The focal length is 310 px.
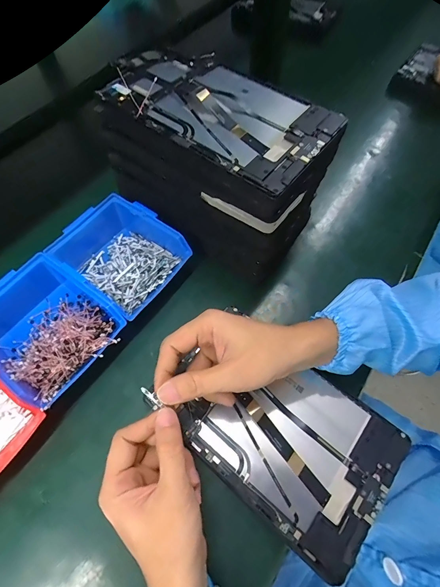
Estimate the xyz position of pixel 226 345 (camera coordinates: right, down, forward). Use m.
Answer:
(0.006, 0.045, 0.267)

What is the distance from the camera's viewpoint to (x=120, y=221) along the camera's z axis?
455mm

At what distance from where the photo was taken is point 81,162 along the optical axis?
0.744 m

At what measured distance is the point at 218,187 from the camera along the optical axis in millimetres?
317

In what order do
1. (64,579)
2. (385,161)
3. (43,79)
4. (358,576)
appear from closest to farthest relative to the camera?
(64,579)
(358,576)
(385,161)
(43,79)

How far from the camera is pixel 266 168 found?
292mm

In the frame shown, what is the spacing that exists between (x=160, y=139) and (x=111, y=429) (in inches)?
12.52

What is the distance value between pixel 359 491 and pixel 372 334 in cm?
15.1

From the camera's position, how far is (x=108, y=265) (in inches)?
16.80

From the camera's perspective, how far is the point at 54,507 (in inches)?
12.36

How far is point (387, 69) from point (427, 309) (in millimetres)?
596

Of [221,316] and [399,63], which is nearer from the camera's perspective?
[221,316]

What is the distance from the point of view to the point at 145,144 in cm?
34.1

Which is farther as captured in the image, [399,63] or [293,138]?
[399,63]

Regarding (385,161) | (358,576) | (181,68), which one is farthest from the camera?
(385,161)

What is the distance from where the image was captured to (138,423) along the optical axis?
0.848 ft

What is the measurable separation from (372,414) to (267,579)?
0.185 meters

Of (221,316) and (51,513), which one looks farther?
(51,513)

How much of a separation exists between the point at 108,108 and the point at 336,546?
0.486 metres

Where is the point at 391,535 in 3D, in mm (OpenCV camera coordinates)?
(165, 233, 300)

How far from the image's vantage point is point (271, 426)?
321 mm

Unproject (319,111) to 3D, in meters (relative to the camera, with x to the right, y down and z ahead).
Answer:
(0.107, -0.195, 0.334)

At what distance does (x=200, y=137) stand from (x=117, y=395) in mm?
295
